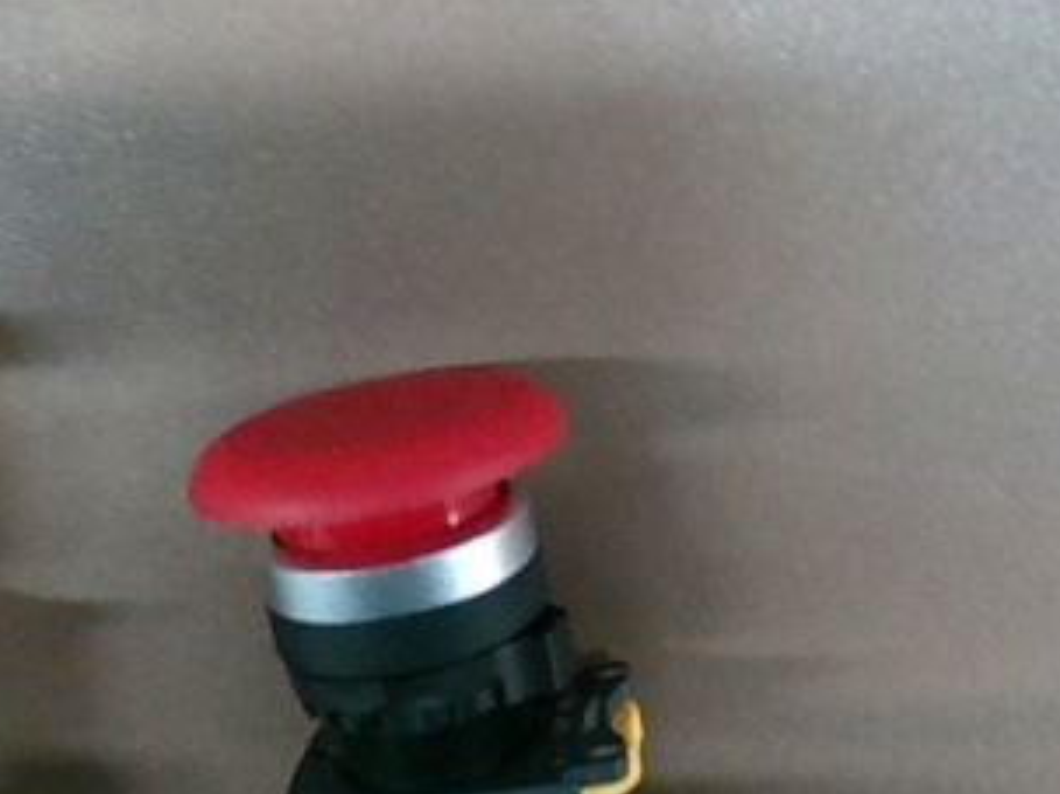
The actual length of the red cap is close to 3.8 centimetres.
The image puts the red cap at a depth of 13.6 centimetres.
